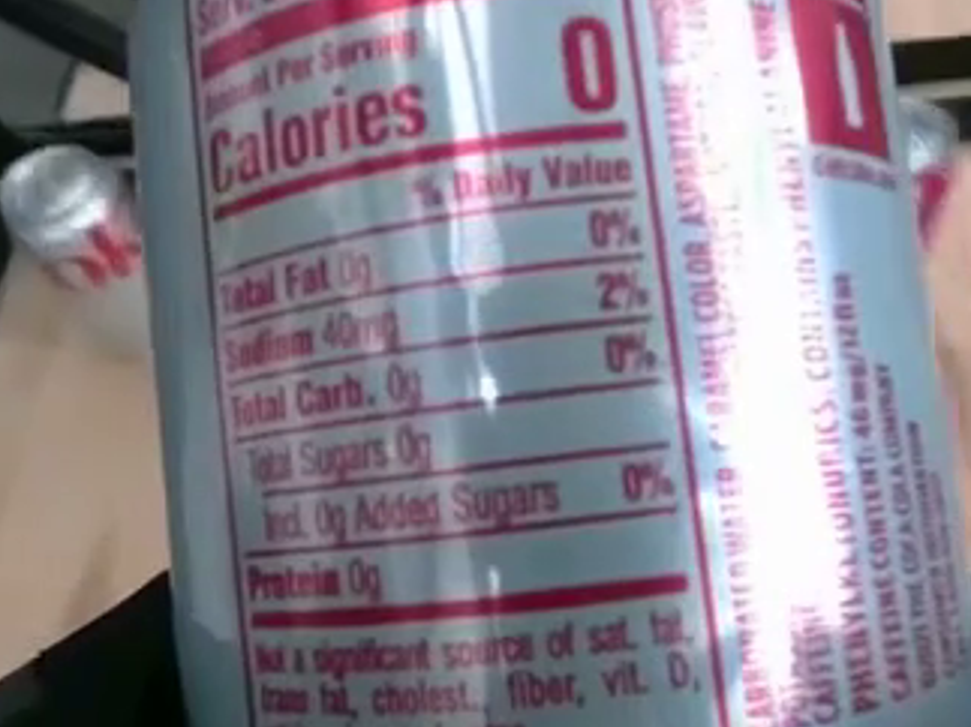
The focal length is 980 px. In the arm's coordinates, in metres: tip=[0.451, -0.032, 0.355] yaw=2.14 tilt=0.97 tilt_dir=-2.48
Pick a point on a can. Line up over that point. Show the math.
Can: pixel (539, 410)
Spot straight below the gripper: (590, 573)
Gap right in the image ~ -0.001 m
Gap up in the image ~ -0.011 m (as if seen from straight overhead; perspective puts the point's pixel above the landing spot)
Image right, in the arm's axes = (cos(yaw), sin(yaw)) = (cos(2.14), sin(2.14)) = (-0.539, 0.842)
Image up, in the arm's axes = (-sin(yaw), cos(yaw)) = (-0.842, -0.539)
Move = gap right * image right + gap up * image up = -0.001 * (-0.539, 0.842) + (-0.011) * (-0.842, -0.539) = (0.010, 0.005) m
Target = tip + move = (0.451, -0.032) + (0.010, 0.005) = (0.461, -0.027) m
Distance to move = sqrt(0.010**2 + 0.005**2) = 0.011 m
Lined up to begin with (within 0.02 m)? 0.011 < 0.02, so yes
